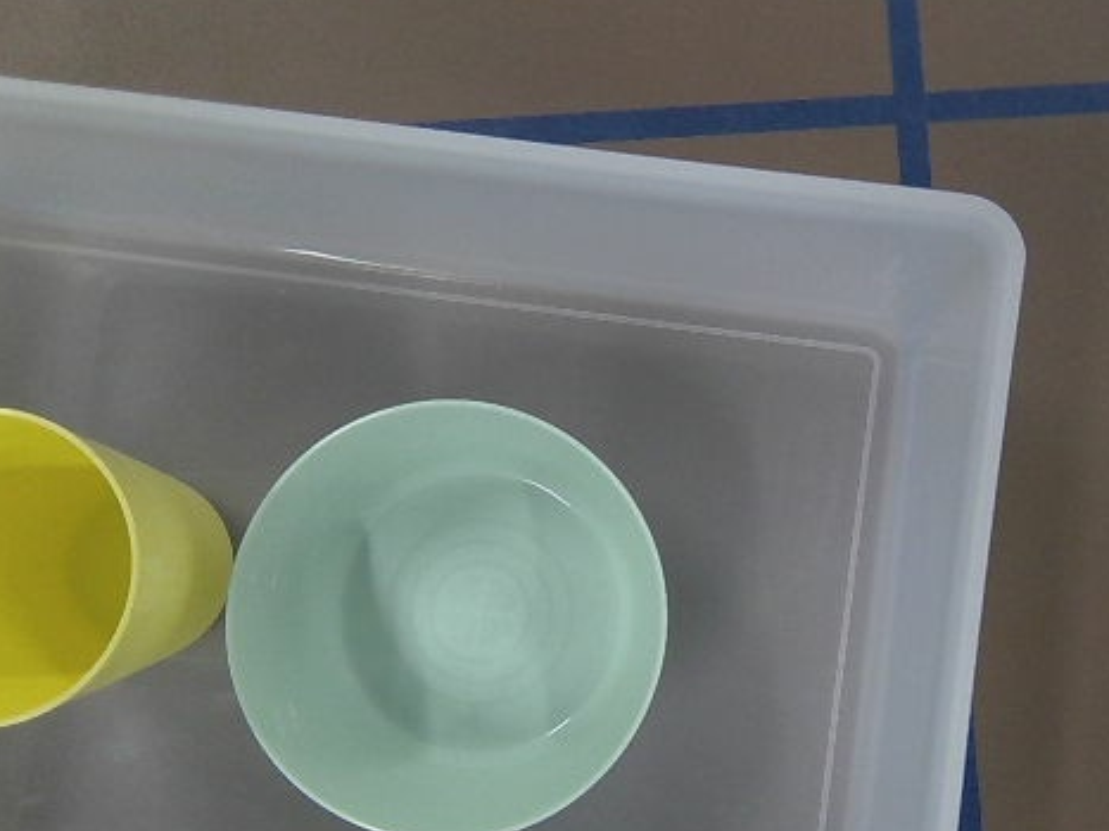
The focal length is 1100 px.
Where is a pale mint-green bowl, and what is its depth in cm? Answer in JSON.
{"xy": [445, 616], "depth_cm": 34.6}
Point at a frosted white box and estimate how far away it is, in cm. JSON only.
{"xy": [965, 521], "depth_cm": 25.6}
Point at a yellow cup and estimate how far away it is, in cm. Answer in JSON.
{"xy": [41, 566], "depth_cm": 32.7}
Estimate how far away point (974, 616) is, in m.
0.247
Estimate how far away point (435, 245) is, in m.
0.327
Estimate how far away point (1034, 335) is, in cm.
35.2
